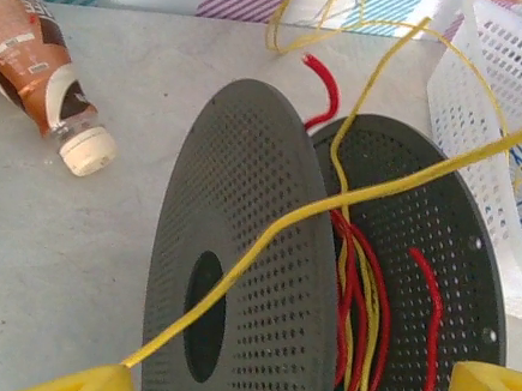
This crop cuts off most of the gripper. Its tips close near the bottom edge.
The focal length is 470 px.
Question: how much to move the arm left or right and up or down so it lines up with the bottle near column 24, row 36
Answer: 6.1 inches to the left; 1.7 inches up

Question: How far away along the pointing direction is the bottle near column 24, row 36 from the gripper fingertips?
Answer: 8.9 inches

